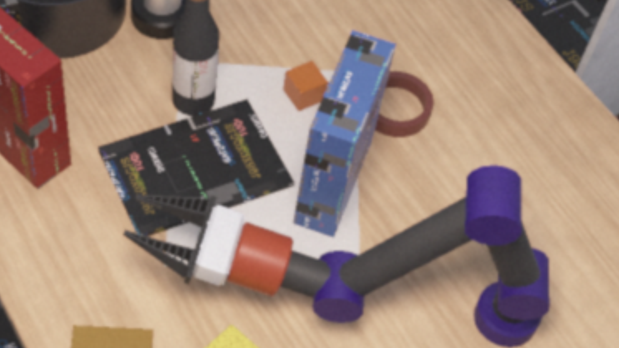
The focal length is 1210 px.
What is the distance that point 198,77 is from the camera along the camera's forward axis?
1571 millimetres

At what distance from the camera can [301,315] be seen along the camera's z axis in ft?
4.881

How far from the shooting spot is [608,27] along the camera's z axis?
86.73 inches

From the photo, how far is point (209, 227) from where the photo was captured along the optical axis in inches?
55.30

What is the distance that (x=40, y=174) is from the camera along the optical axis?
5.016ft
